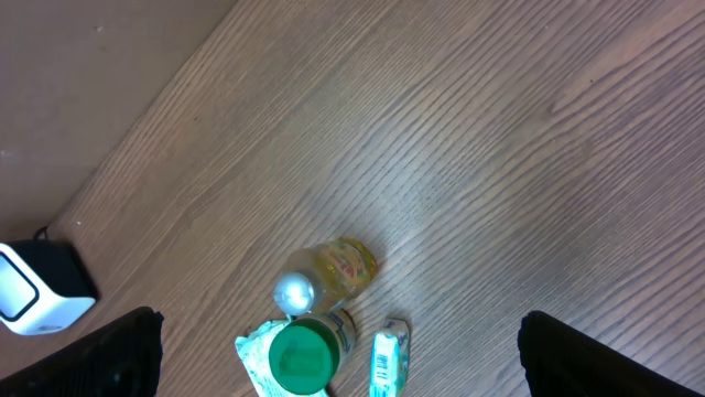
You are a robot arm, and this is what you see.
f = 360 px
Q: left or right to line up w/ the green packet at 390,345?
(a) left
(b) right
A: b
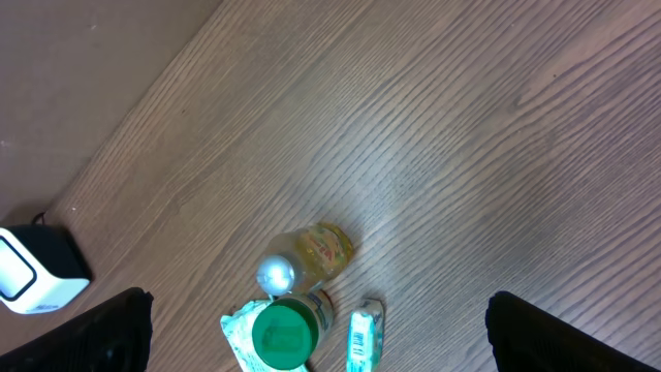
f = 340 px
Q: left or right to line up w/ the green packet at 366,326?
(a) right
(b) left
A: a
